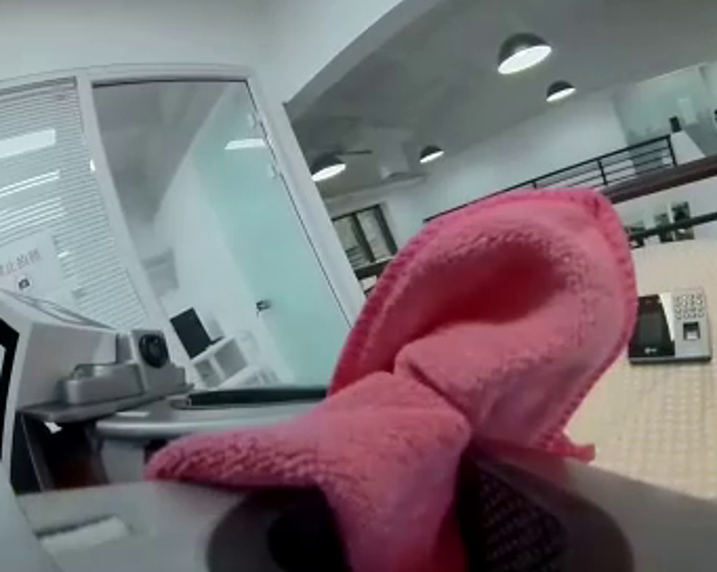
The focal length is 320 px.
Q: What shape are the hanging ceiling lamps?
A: The hanging lamps are dome-shaped.
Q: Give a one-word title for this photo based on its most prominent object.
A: Cloth
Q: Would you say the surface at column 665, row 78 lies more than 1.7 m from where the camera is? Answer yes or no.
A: yes
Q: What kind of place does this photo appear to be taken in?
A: An indoor office
